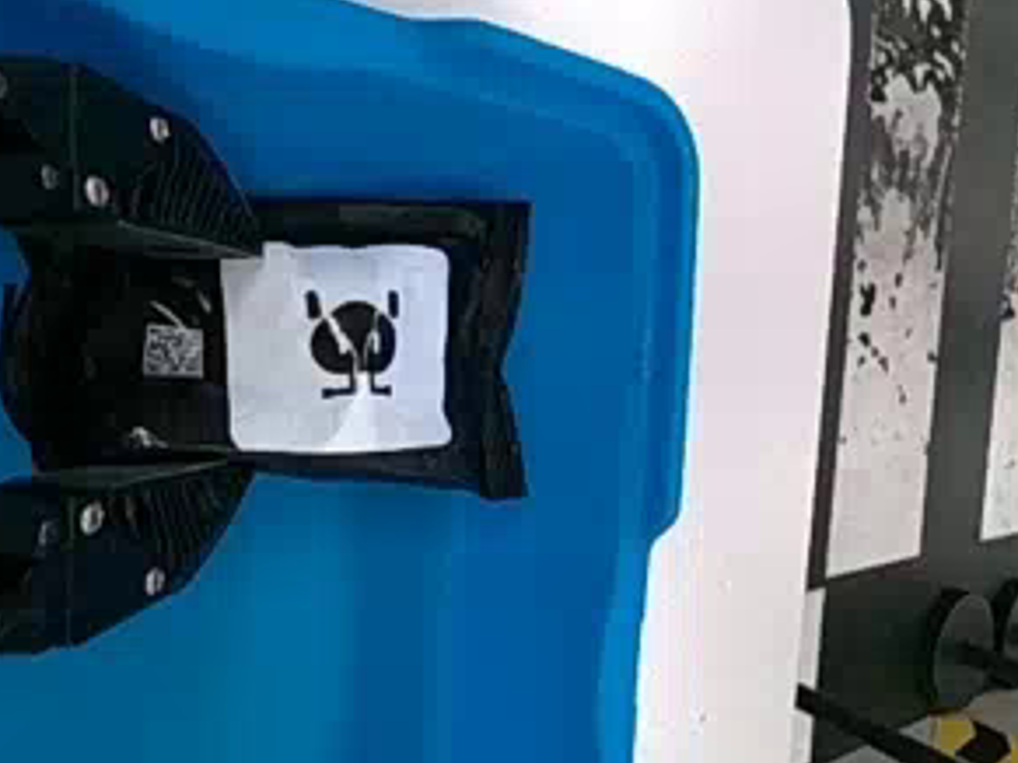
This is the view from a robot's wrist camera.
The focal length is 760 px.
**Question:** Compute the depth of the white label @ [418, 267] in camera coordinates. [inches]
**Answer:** 8.4

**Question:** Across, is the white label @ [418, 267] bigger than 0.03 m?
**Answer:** yes

